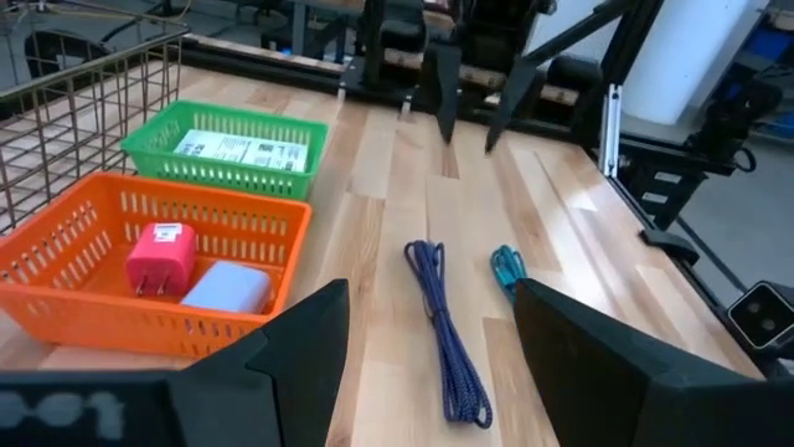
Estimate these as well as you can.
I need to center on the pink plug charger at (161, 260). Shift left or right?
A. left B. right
A.
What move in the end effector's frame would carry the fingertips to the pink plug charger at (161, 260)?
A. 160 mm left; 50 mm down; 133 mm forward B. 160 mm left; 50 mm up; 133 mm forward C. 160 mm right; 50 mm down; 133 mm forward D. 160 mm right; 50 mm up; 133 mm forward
A.
